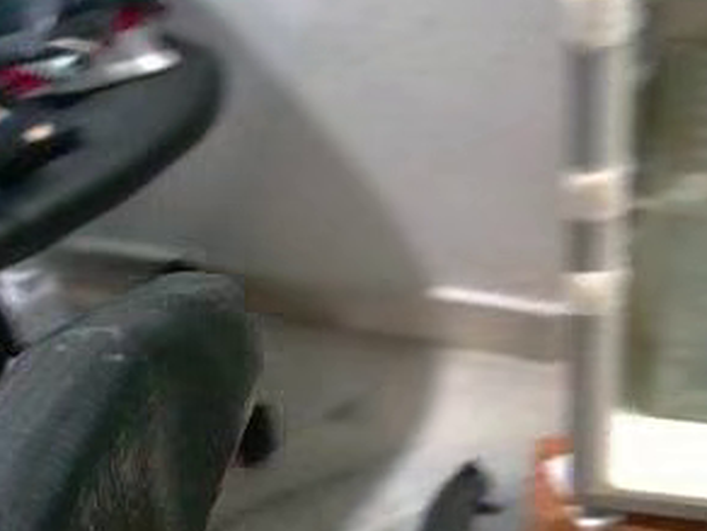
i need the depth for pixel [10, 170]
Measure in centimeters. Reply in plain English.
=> Pixel [10, 170] is at a depth of 87.2 cm.
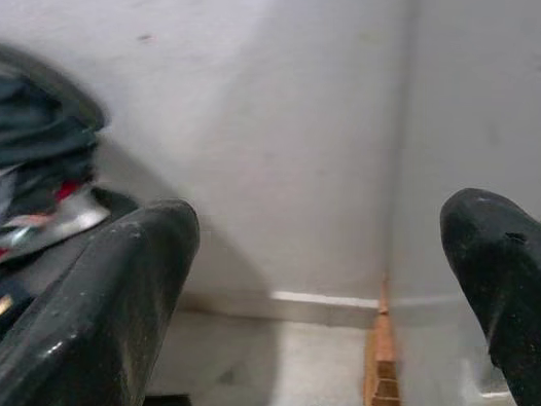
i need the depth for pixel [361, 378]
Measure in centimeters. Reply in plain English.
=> Pixel [361, 378] is at a depth of 87.4 cm.
